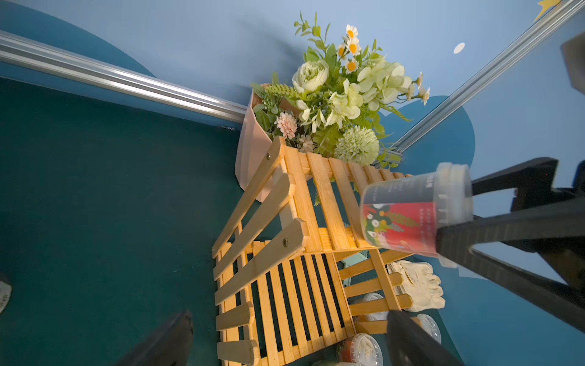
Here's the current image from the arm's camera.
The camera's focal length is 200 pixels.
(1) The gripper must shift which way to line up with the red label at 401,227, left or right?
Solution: right
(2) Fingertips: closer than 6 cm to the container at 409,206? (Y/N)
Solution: N
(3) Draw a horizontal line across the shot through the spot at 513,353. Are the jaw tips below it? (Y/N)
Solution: N
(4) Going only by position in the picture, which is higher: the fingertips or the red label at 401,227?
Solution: the red label at 401,227
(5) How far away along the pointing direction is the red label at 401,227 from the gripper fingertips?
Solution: 6.7 cm
